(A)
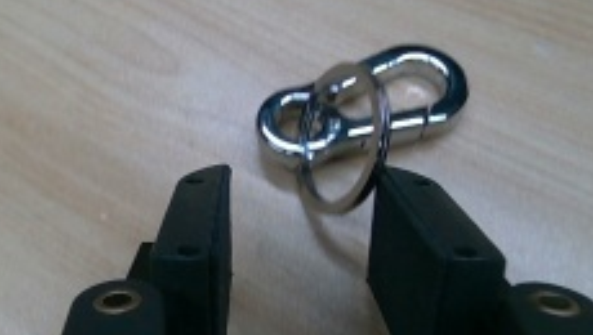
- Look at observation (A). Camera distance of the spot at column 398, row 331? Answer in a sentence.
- The camera is separated from the spot at column 398, row 331 by 8.8 centimetres.
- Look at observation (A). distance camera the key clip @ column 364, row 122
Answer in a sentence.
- The key clip @ column 364, row 122 appears at a camera distance of 10.9 centimetres.
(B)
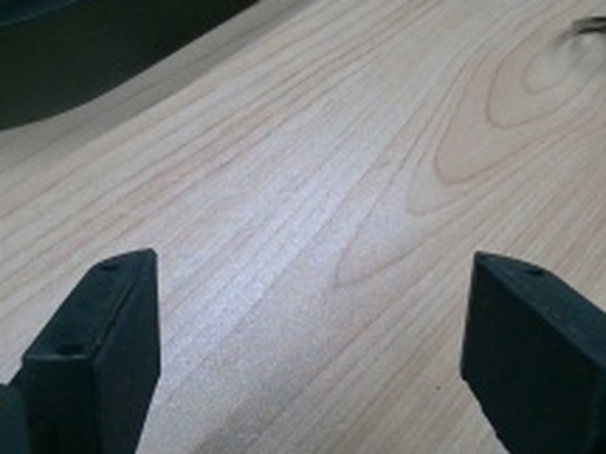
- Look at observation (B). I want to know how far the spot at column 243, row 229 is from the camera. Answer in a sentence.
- Measured from the camera, the spot at column 243, row 229 is 15.3 centimetres away.
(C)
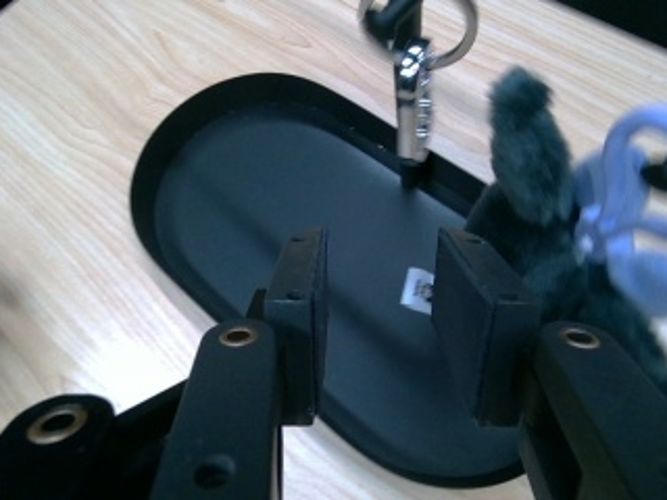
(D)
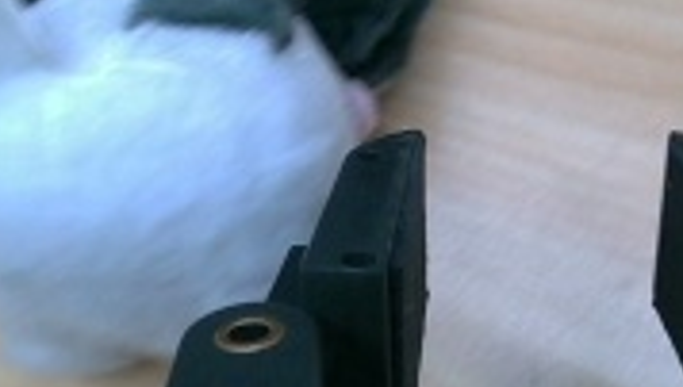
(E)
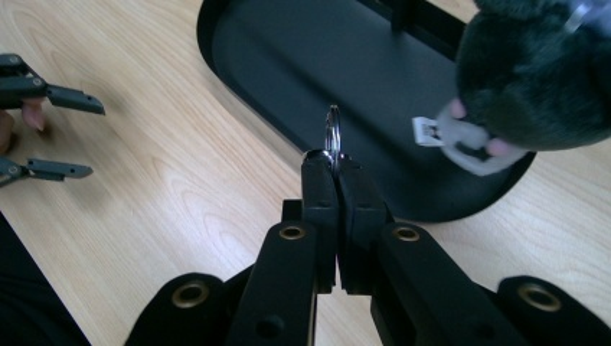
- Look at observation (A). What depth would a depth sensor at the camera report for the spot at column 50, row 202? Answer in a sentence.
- Seen from the camera, the spot at column 50, row 202 lies at a depth of 12.1 centimetres.
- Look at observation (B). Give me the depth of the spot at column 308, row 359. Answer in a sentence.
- The spot at column 308, row 359 lies at roughly 13.2 centimetres from the camera.
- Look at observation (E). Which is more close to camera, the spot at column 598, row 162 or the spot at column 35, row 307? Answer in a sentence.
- Comparing the spot at column 598, row 162 with the spot at column 35, row 307, the nearer to the camera is the spot at column 598, row 162.
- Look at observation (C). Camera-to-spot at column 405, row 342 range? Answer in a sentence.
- Relative to the camera, the spot at column 405, row 342 sits at a depth of 25.4 centimetres.
